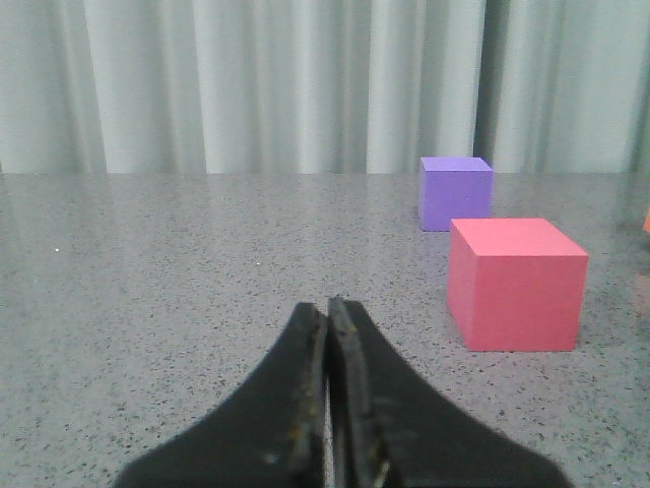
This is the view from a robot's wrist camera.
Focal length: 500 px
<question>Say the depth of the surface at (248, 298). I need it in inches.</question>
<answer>14.0 in.</answer>
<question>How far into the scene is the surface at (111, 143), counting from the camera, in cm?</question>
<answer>70.2 cm.</answer>
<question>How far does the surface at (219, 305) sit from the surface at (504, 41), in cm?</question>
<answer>52.4 cm.</answer>
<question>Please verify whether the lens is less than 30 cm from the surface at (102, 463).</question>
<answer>Yes.</answer>
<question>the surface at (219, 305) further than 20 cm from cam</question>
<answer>Yes.</answer>
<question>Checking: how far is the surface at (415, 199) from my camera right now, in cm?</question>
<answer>57.6 cm.</answer>
